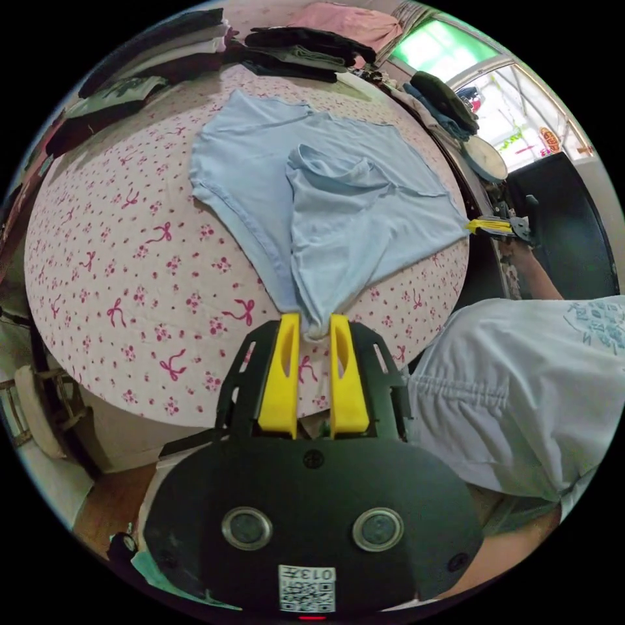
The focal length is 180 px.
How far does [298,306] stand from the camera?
0.19 metres

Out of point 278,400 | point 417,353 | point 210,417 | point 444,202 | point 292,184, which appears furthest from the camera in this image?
point 444,202

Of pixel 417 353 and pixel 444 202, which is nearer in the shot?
pixel 417 353

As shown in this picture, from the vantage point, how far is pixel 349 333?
0.10 m

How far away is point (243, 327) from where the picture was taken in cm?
16.7

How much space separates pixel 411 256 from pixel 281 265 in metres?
0.20

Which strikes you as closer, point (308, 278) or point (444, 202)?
point (308, 278)

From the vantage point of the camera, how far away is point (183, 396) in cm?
14.0

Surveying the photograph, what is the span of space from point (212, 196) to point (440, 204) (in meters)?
0.45

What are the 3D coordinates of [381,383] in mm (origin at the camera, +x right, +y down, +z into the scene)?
(30, 29, 75)

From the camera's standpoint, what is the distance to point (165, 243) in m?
0.14

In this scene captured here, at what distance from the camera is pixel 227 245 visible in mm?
164

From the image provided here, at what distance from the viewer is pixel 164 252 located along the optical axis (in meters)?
0.14

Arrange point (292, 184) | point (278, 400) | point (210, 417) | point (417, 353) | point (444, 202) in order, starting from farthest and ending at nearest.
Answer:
point (444, 202)
point (417, 353)
point (292, 184)
point (210, 417)
point (278, 400)

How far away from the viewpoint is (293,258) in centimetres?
18.0

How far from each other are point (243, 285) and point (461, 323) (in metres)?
0.33

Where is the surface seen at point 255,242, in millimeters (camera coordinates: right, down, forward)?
(-59, -76, 172)

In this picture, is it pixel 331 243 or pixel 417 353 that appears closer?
pixel 331 243

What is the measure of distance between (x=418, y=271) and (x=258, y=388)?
0.29 m

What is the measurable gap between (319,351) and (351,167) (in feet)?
0.86

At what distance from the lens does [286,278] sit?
18.3 centimetres

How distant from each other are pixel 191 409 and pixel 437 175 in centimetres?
68.0

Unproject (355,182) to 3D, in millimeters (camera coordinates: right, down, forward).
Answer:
(56, -186, 209)
